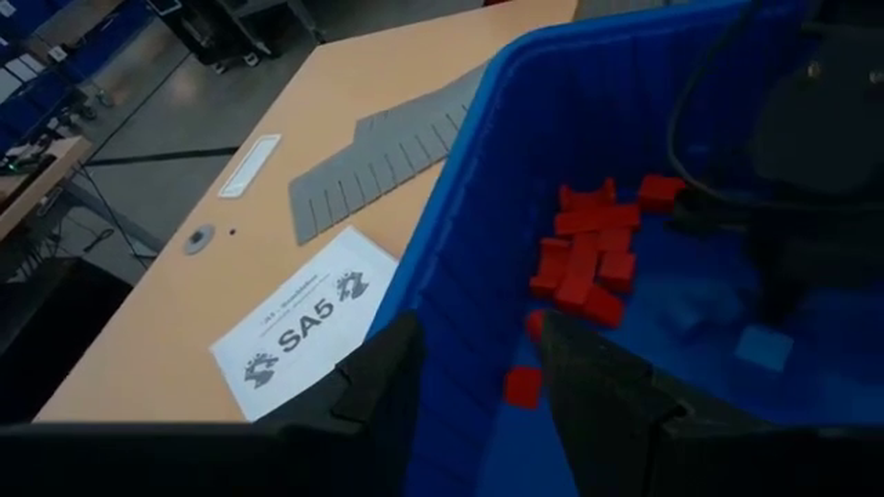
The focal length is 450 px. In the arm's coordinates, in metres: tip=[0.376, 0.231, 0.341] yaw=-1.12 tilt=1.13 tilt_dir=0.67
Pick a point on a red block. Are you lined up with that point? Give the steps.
Red block: pixel (522, 377)
Spot straight below the gripper: below the image
Gap right in the image ~ -0.072 m
Gap up in the image ~ 0.142 m
Image right, in the arm's axes = (cos(yaw), sin(yaw)) = (cos(-1.12), sin(-1.12)) = (0.436, -0.900)
Image up, in the arm's axes = (-sin(yaw), cos(yaw)) = (0.900, 0.436)
Move = gap right * image right + gap up * image up = -0.072 * (0.436, -0.900) + 0.142 * (0.900, 0.436) = (0.096, 0.127) m
Target = tip + move = (0.376, 0.231) + (0.096, 0.127) = (0.472, 0.358) m
Distance to move = sqrt(0.096**2 + 0.127**2) = 0.159 m
Lined up (within 0.02 m)? 0.159 >= 0.02, so no
